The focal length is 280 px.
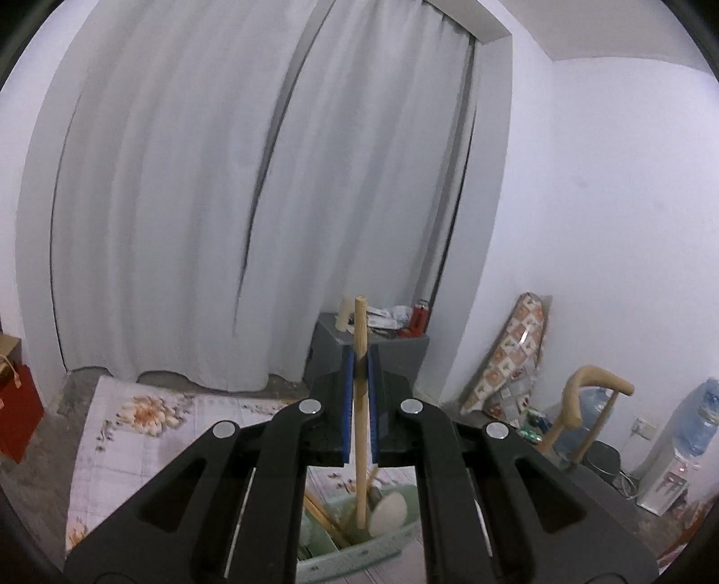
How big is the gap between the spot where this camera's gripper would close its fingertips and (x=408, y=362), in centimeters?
130.9

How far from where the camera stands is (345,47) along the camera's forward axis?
928 millimetres

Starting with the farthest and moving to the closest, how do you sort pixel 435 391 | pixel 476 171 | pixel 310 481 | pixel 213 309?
pixel 435 391 → pixel 476 171 → pixel 213 309 → pixel 310 481

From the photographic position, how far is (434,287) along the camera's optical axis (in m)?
1.615

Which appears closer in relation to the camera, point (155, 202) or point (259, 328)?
point (155, 202)

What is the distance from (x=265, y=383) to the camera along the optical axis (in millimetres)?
1282

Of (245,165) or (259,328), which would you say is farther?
(259,328)

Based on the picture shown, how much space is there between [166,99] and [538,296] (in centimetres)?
224.1

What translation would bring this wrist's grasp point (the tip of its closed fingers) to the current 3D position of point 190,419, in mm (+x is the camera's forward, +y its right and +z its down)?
(285, -331, 225)

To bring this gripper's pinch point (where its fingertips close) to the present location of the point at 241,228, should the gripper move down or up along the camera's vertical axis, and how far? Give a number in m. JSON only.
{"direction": "up", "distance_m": 0.258}

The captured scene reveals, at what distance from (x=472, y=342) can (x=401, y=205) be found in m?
0.845

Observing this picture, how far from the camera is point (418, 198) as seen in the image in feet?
4.709

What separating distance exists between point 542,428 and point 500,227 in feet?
3.950

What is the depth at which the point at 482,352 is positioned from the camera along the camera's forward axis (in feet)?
4.957

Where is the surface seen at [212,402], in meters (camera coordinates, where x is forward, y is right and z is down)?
(0.488, -0.315, 0.248)

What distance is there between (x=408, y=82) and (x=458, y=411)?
6.038ft

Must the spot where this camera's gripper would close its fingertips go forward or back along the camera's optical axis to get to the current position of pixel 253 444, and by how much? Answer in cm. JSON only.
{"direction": "back", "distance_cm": 6.2}

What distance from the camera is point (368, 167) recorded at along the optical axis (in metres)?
1.245

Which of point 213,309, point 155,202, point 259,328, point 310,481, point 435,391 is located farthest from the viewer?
point 435,391

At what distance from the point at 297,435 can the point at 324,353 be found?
1214 mm

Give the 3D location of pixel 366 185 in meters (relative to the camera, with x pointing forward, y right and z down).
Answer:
(1.270, 0.025, -0.480)

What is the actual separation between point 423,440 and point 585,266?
1803 mm

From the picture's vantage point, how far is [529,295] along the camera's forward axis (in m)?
1.505

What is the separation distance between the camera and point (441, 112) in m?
1.302

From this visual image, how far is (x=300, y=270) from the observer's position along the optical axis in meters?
1.238

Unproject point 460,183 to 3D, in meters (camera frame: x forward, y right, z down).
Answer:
(1.459, 0.579, -0.594)

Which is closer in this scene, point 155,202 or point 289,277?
point 155,202
